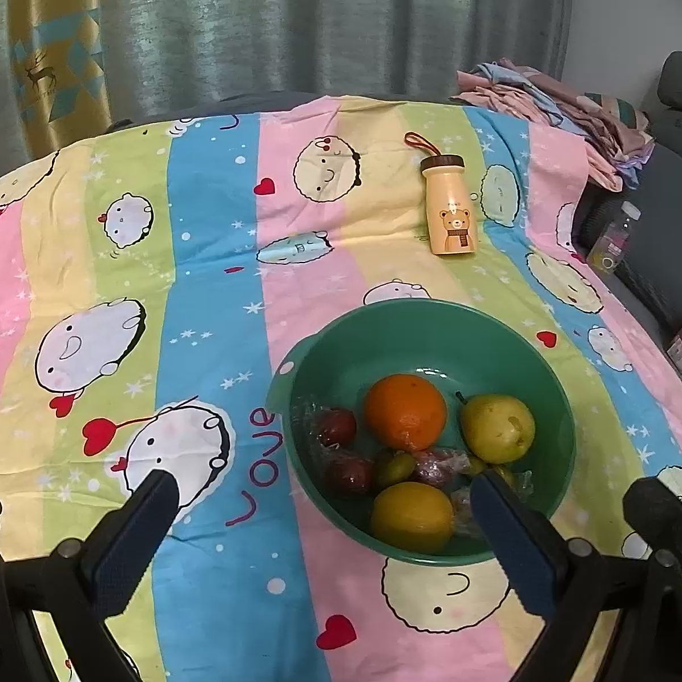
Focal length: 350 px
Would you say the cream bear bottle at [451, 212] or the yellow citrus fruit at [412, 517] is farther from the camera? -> The cream bear bottle is further.
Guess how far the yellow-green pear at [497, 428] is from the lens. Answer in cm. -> 23.6 centimeters, roughly.
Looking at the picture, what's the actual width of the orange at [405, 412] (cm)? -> Probably around 6.5 centimeters.
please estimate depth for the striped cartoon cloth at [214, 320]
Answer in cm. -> Maybe 37.3 centimeters.
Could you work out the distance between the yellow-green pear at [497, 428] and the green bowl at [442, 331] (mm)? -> Best guess: 97 millimeters.
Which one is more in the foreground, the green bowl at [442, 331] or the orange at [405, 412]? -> The orange.
